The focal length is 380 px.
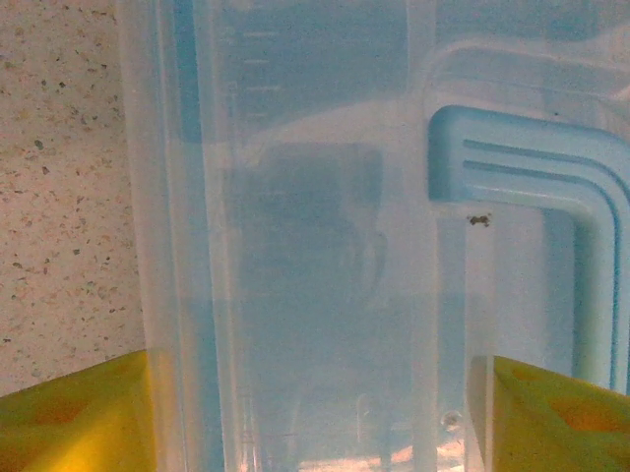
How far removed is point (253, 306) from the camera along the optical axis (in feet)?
0.67

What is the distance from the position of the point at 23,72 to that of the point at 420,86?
0.629 ft

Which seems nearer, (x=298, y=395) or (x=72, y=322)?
(x=72, y=322)

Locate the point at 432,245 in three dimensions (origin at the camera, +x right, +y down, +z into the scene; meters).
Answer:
(0.067, 0.006, 0.217)

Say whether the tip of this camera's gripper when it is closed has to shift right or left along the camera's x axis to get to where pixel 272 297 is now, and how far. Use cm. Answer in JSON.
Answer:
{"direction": "left", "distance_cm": 2.4}

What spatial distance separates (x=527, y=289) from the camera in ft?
0.74

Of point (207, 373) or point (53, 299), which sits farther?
point (207, 373)

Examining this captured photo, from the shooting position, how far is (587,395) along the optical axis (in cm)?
7.0

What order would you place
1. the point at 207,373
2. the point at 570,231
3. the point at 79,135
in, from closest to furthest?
the point at 79,135
the point at 207,373
the point at 570,231

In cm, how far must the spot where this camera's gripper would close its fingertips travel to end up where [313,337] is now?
12.0

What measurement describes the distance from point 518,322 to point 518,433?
0.17 metres

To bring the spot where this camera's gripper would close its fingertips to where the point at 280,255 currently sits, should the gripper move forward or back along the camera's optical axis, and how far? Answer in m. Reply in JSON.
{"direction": "forward", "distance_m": 0.110}

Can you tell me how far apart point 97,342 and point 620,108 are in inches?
12.67

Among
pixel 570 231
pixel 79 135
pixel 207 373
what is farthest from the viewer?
pixel 570 231

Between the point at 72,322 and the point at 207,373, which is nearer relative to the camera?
the point at 72,322

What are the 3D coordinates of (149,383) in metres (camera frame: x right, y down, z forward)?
(-0.036, 0.032, 0.082)

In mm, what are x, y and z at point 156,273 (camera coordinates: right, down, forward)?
(-82, 20, 197)

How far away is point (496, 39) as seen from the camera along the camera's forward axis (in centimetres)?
20.8

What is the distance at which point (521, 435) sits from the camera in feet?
0.23

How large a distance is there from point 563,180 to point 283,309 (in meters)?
0.18

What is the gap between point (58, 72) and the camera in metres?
0.17

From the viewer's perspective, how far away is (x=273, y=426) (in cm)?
21.0

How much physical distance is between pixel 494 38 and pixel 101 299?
0.25 m

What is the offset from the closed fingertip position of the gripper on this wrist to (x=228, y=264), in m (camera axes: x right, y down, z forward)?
(-0.046, -0.019, 0.108)

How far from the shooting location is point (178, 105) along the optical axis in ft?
0.63

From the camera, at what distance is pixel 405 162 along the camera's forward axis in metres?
0.21

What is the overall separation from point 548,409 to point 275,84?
0.584 ft
